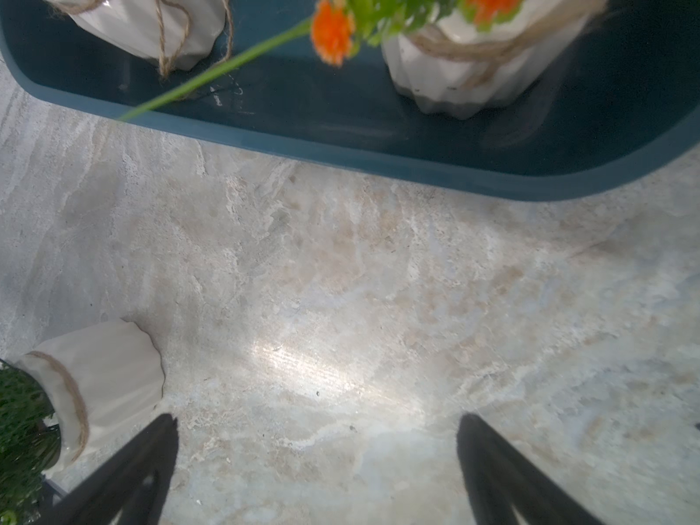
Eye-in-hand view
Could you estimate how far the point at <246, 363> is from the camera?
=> I'd say 22.7cm.
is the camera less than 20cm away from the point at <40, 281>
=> no
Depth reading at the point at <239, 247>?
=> Maybe 21.2cm.
